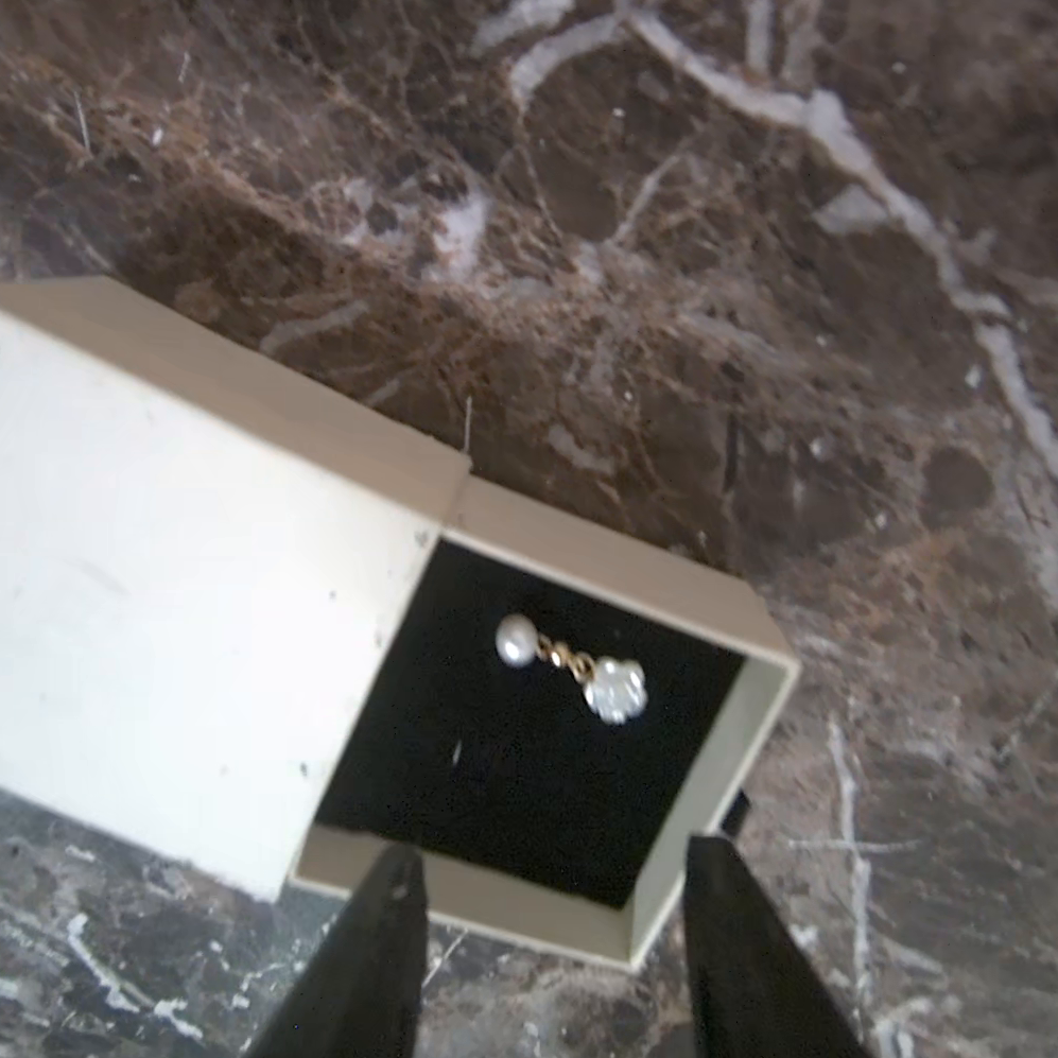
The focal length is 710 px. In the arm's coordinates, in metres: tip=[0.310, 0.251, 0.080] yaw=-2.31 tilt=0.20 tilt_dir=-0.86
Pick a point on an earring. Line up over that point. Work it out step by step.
Earring: pixel (609, 676)
Spot straight below the gripper: (553, 677)
Gap right in the image ≈ 0.011 m
Gap up in the image ≈ 0.003 m
Image right, in the arm's axes = (cos(yaw), sin(yaw)) = (cos(-2.31), sin(-2.31)) = (-0.674, -0.739)
Image up, in the arm's axes = (-sin(yaw), cos(yaw)) = (0.739, -0.674)
Move = gap right × image right + gap up × image up = 0.011 × (-0.674, -0.739) + 0.003 × (0.739, -0.674) = (-0.005, -0.010) m
Target = tip + move = (0.310, 0.251) + (-0.005, -0.010) = (0.305, 0.241) m
Length of the move = √((-0.005)² + (-0.010)²) = 0.011 m
Lined up before the move (within 0.02 m)? 0.011 < 0.02, so yes
